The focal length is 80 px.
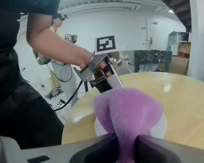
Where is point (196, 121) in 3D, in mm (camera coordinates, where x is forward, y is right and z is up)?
(89, 198, -84)

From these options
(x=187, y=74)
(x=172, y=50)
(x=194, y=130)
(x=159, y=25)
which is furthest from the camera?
(x=159, y=25)

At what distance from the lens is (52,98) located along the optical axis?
2094 millimetres

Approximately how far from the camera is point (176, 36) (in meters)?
1.37

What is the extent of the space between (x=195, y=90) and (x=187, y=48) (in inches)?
55.48

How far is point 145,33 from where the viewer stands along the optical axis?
275.8 centimetres

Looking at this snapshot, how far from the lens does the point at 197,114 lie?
0.10 m

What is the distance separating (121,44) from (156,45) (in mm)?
1516

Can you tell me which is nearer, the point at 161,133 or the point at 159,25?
the point at 161,133

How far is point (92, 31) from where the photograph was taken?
2898 millimetres

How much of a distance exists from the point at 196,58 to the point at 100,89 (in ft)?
3.53

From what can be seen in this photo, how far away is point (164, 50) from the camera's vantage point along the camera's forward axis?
730mm

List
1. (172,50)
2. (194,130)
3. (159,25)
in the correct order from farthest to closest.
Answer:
(159,25) > (172,50) > (194,130)

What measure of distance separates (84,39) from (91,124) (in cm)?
332.3

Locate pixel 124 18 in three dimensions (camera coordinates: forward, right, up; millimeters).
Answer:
(2660, 677, 2369)

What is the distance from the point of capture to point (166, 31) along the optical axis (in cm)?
261.4

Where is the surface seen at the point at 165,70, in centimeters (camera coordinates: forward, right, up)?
(84.1, 78.5, 16.4)

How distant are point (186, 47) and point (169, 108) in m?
1.58

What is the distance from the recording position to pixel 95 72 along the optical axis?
0.24 meters

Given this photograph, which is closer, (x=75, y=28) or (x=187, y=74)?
(x=187, y=74)

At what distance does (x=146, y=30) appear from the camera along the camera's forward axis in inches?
106.98

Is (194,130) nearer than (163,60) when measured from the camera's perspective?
Yes

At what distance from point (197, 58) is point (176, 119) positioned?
3.286 feet
